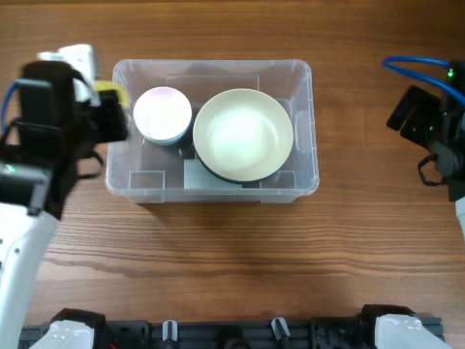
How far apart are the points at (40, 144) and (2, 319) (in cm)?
18.5
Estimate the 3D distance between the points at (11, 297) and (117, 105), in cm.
27.4
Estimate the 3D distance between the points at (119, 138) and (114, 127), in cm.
1.6
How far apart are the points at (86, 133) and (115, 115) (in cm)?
5.7
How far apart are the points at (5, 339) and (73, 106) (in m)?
0.248
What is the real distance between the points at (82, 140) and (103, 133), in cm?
5.4
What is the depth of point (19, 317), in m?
0.434
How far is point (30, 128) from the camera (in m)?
0.478
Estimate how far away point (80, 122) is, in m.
0.548
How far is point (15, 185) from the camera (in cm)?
44.1
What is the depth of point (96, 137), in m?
0.569
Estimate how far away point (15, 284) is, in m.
0.417
